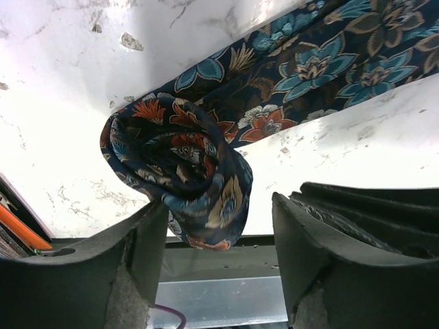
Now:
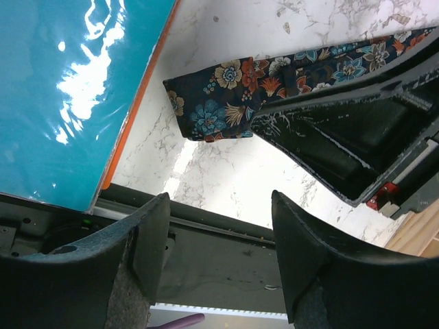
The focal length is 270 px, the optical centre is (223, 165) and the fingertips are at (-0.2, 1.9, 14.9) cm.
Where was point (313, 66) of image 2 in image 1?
[225, 87]
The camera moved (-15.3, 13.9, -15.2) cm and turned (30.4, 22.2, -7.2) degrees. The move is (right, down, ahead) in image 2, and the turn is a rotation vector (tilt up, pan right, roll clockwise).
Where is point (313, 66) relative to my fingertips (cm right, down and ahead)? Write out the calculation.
Match in image 1: (225, 87)
Lens distortion: small
With the camera's turn undone = (225, 87) rotated by (-30.4, -22.2, 7.2) degrees = (114, 229)
Shift in x = 114 - 313 = -199 px
Pixels from centre = 114 - 223 = -109 px
Depth = (focal length * move right - pixels from centre * move ahead) / shift = (270 * (-15.3) - (-109) * (-15.2)) / (-199) = (-4131 - 1656.8) / (-199) = -5787.8 / (-199) = 29.1 cm
Right of the camera ~ 9.8 cm
Down from the camera ~ -10.8 cm
From the fingertips = (right, down, depth) - fingertips = (9.8, -10.8, 29.1) - (-0.2, 1.9, 14.9) = (10.0, -12.7, 14.2) cm
Between the fingers? no
